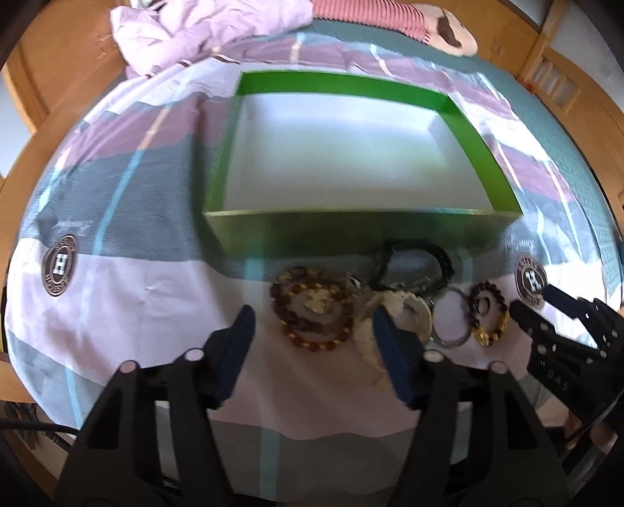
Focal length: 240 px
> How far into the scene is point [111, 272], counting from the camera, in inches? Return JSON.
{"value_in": 7.1}
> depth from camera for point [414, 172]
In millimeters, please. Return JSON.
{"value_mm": 262}
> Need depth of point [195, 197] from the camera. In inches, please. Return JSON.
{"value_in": 8.4}
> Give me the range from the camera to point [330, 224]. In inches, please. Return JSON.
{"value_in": 6.2}
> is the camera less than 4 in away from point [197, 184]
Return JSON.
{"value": false}
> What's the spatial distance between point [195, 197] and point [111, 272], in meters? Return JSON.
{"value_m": 0.120}
